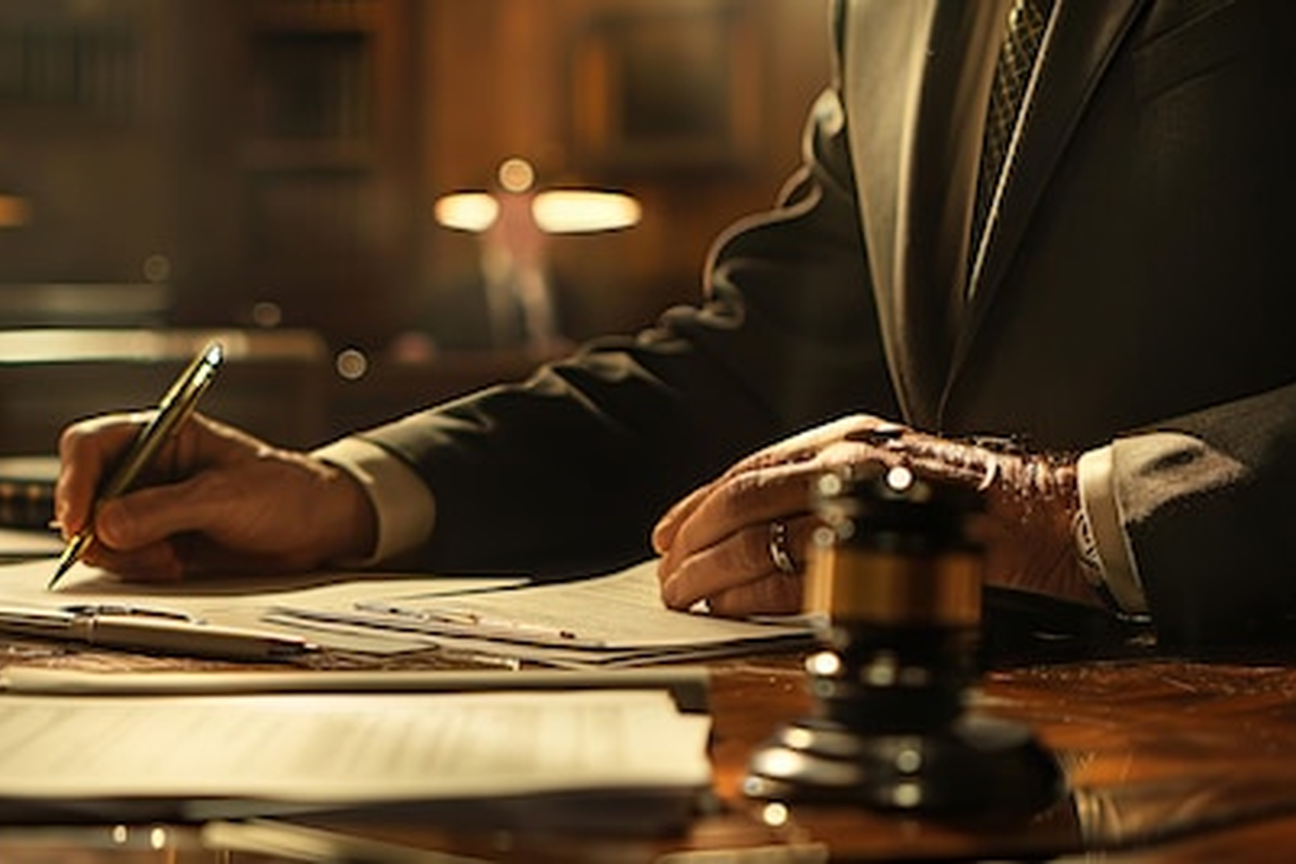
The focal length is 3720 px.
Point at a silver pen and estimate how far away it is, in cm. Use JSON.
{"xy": [130, 633], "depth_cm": 127.1}
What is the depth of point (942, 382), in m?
1.562
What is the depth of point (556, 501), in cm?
162.7
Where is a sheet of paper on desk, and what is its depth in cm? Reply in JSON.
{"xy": [172, 756], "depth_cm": 100.0}
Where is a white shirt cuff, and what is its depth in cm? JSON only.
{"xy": [1110, 530], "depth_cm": 126.6}
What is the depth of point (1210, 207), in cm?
144.4
